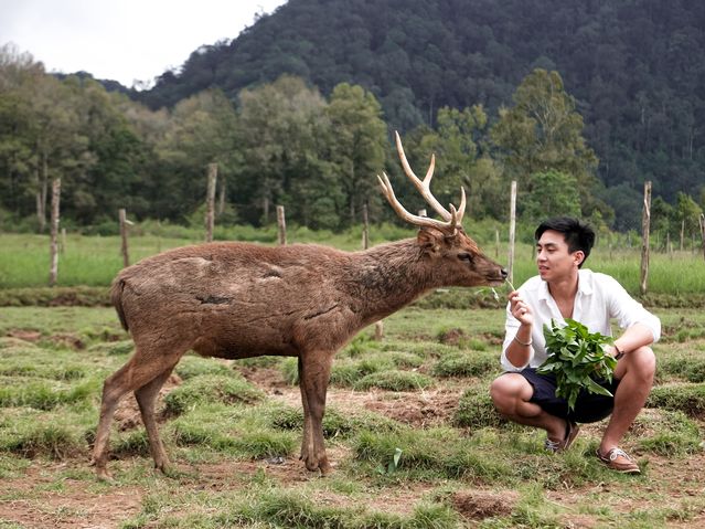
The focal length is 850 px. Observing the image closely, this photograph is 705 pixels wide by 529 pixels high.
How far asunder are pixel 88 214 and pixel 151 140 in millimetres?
9210

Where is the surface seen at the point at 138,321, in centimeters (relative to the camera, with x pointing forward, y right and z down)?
(654, -165, 44)

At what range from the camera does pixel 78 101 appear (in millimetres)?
54324

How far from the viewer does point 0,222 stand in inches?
1823

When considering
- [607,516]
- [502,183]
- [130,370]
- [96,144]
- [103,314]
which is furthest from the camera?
[96,144]

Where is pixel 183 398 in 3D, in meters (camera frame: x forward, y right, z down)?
(8.42, -1.68, 1.33)

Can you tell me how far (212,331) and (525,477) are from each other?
2.60 meters

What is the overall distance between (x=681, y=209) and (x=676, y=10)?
5566 cm

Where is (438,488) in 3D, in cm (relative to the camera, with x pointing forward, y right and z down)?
(557, 56, 147)

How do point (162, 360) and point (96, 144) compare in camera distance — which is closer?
point (162, 360)

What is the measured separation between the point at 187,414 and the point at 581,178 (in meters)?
40.4

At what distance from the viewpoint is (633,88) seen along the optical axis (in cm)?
7248

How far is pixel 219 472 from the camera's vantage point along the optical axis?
6.51 metres

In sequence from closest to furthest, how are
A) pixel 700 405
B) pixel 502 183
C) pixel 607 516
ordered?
pixel 607 516 < pixel 700 405 < pixel 502 183

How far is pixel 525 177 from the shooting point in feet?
153

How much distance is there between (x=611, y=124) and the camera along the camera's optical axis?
2726 inches

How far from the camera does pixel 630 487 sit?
5768 mm

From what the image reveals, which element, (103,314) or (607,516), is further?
(103,314)

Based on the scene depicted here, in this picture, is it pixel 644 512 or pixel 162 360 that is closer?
pixel 644 512

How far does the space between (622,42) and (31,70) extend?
5143 cm

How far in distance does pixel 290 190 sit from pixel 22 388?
134 feet

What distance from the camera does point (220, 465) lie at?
671 cm

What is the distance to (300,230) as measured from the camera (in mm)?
36751
